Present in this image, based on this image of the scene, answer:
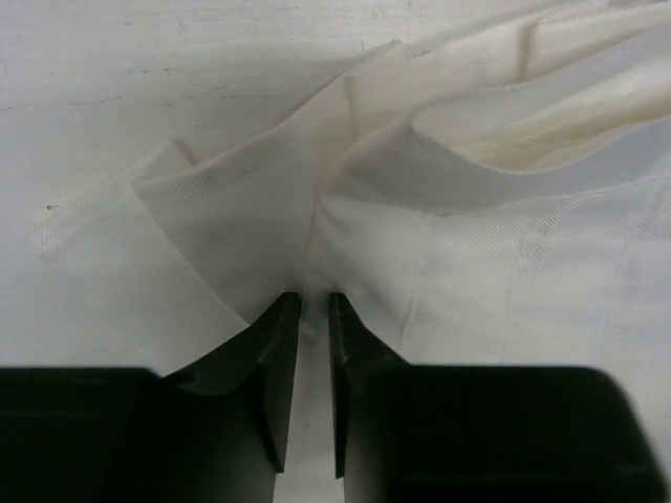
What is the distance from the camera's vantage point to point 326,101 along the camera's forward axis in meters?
0.12

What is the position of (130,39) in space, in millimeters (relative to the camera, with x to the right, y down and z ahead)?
(-50, -55, 103)

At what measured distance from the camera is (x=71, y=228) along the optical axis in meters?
0.13

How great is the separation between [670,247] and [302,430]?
0.16m

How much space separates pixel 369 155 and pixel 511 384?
0.10m

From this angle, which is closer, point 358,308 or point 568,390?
point 568,390

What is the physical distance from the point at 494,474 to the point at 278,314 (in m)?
0.09

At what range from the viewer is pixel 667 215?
0.14 m

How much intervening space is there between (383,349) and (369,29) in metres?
0.08

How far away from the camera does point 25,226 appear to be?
0.12m

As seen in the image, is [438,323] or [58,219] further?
[438,323]

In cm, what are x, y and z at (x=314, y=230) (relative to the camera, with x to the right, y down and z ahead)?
(-0.5, -0.8, 13.7)

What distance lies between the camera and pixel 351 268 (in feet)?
0.47

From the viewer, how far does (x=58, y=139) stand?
112 millimetres

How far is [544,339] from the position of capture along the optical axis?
6.77 inches

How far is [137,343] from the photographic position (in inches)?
5.88

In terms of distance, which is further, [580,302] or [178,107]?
[580,302]
